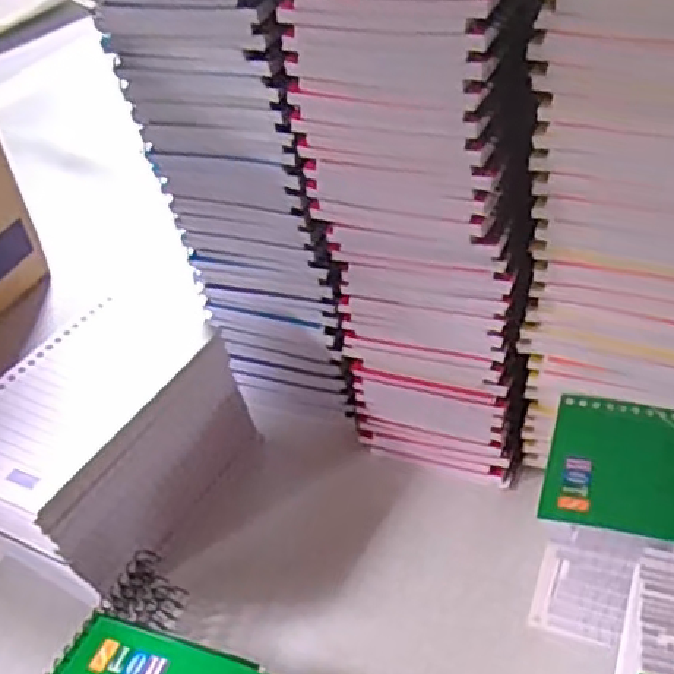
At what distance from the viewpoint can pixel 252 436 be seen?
0.502 metres

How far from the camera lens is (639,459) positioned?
1.254 ft

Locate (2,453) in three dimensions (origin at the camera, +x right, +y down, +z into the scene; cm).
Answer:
(-16.7, 5.8, 43.5)

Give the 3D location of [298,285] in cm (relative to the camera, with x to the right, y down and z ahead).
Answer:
(-2.0, -2.7, 45.1)

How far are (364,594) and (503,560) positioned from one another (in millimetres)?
74

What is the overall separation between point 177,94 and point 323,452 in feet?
0.733

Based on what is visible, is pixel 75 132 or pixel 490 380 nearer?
pixel 490 380

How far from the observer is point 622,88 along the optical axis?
0.313m

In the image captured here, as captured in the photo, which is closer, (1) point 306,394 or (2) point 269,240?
(2) point 269,240

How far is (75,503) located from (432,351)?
7.20 inches

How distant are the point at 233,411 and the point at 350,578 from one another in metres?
0.112

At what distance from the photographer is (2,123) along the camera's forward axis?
78.4 cm

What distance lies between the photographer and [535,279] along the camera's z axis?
15.11 inches

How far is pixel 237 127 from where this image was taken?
38.9cm

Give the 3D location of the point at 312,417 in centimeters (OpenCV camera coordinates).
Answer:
(-1.5, 4.9, 51.2)

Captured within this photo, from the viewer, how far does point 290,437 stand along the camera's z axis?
511 mm

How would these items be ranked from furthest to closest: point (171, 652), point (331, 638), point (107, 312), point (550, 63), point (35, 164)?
point (35, 164) → point (107, 312) → point (331, 638) → point (171, 652) → point (550, 63)

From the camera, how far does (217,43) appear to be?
363 mm

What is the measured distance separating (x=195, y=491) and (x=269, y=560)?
0.057 m

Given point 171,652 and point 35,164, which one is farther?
point 35,164

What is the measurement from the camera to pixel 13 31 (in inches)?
41.58

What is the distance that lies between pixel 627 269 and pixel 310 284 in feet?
0.546

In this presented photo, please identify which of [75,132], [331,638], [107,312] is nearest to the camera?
[331,638]
